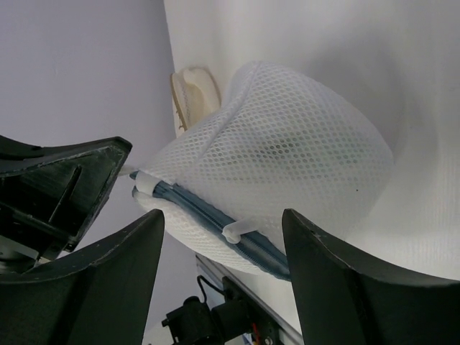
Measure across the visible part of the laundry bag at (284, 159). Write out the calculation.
Physical size ≈ 13.9 cm
Edges: (194, 250), (345, 100)
Size in the image = √((345 - 194)² + (250 - 100)²) = 213 px
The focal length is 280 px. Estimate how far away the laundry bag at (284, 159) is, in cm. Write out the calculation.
Depth = focal length × physical size / size in the image = 280 × 13.9 / 213 = 18.3 cm
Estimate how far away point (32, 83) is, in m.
0.610
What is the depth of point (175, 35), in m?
0.611
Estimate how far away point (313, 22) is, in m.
0.260
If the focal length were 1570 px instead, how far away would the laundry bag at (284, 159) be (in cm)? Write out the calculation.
Depth = focal length × physical size / size in the image = 1570 × 13.9 / 213 = 102.5 cm
